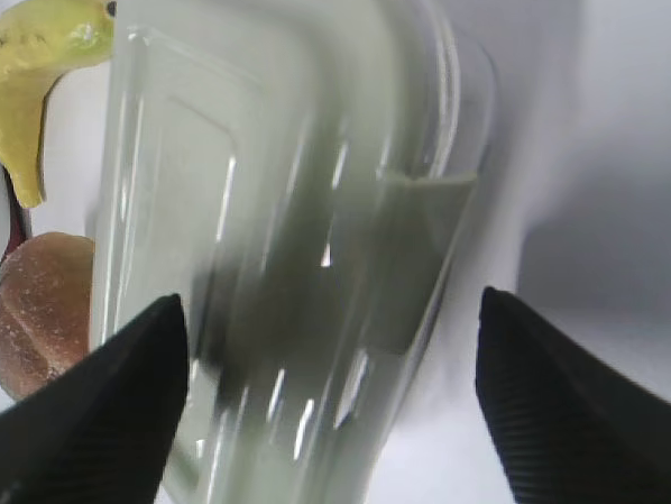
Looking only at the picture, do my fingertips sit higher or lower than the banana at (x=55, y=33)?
lower

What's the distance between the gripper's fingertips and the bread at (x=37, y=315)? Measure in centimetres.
about 17.4 centimetres

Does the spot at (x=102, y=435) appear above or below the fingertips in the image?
below

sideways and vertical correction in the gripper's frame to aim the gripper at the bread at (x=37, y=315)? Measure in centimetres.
left 12.4 centimetres, then down 6.6 centimetres

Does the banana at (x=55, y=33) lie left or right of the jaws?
left

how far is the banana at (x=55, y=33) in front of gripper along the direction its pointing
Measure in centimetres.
about 15.7 centimetres

